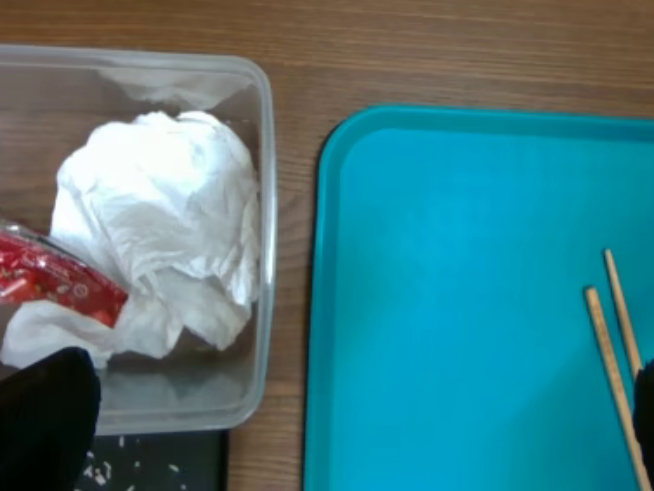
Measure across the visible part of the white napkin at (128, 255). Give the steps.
Actual size ≈ 13.8 cm
Endpoints: (126, 125), (131, 350)
Size in the image = sqrt((131 - 126)^2 + (350 - 125)^2) = 225 px
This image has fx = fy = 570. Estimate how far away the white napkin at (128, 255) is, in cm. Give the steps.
Distance from the camera = focal length * actual size / size in the image = 570 * 13.8 / 225 = 35.0 cm
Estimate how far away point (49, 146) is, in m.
0.36
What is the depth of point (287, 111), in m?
0.39
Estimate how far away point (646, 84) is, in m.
0.43
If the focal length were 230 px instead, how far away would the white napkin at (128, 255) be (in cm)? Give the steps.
Distance from the camera = focal length * actual size / size in the image = 230 * 13.8 / 225 = 14.1 cm
